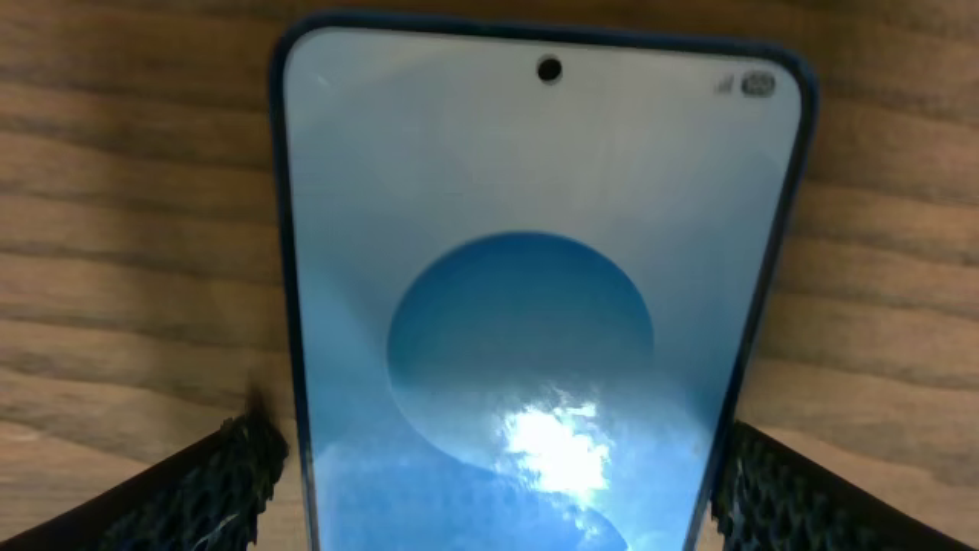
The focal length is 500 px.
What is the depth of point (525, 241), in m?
0.076
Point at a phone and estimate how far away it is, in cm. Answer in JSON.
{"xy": [539, 175], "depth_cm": 7.2}
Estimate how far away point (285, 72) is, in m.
0.068
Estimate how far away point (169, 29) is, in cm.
7.0
